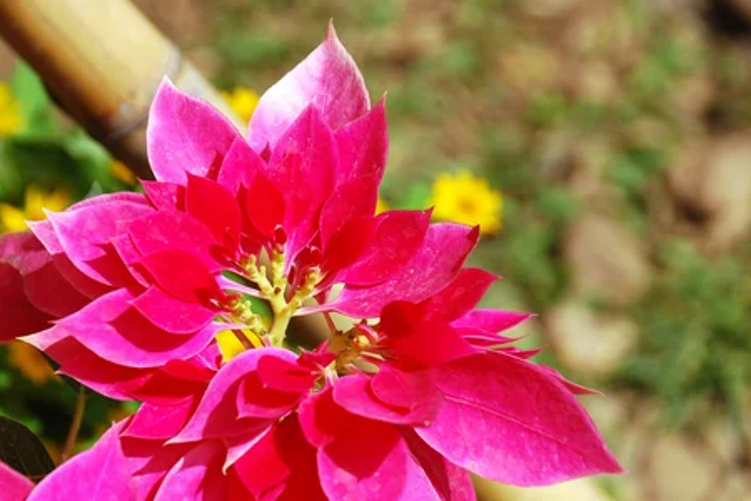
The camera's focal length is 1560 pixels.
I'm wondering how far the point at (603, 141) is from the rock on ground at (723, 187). 0.11 m
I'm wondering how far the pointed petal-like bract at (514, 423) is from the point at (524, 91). 0.90 m
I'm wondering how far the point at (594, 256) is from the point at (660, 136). 0.17 m
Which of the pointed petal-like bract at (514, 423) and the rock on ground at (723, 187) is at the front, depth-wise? The pointed petal-like bract
